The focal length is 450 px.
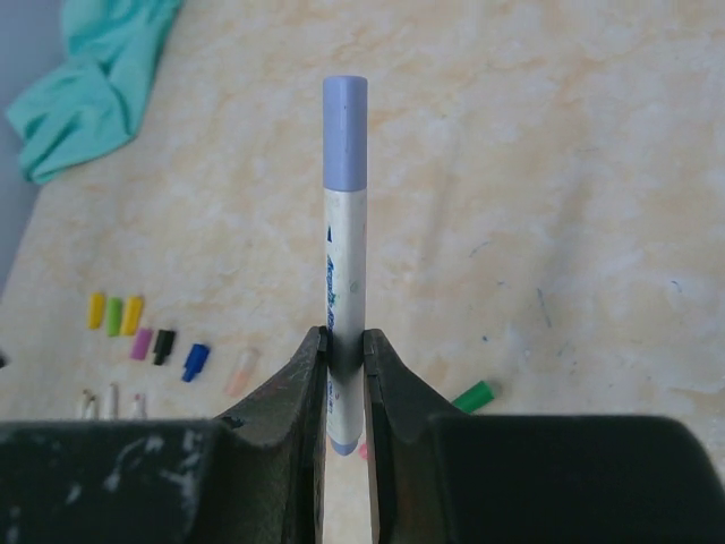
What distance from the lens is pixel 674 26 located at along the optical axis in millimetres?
261

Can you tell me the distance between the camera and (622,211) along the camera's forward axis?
0.822ft

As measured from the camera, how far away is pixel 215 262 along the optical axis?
41.8cm

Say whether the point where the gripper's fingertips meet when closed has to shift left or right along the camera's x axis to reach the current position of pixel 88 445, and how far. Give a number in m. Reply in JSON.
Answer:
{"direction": "left", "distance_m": 0.017}

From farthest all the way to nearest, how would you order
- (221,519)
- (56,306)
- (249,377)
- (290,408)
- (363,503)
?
1. (56,306)
2. (249,377)
3. (363,503)
4. (290,408)
5. (221,519)

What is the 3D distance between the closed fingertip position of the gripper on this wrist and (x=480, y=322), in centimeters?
15.0

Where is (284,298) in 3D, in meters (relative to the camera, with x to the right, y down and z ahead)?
(-0.063, 0.019, 0.362)

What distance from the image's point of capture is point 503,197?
11.36 inches

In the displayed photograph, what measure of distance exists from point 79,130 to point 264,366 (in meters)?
0.469

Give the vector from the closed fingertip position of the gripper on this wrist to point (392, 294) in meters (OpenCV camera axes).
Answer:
(0.025, -0.007, 0.164)

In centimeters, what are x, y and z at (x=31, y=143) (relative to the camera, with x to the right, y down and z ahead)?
(-48.2, -19.2, 63.8)

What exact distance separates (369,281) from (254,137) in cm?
20.8

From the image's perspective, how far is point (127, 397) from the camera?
43.6 centimetres

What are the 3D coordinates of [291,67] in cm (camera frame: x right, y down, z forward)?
(-6.9, -20.3, 43.1)

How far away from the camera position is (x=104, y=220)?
542mm

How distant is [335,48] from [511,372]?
0.323 m

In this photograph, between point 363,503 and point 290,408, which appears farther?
point 363,503

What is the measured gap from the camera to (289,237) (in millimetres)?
377

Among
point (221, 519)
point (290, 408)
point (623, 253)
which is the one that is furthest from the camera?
point (623, 253)

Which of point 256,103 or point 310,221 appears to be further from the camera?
point 256,103

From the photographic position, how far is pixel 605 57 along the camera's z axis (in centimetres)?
27.7

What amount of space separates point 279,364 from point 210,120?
0.289 m

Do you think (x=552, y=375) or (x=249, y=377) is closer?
(x=552, y=375)

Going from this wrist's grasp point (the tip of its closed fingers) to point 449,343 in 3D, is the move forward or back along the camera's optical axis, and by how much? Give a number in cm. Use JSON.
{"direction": "forward", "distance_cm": 13.4}

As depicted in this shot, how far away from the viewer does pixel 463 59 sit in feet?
1.085

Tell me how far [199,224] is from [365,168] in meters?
0.357

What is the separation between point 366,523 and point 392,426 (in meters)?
0.253
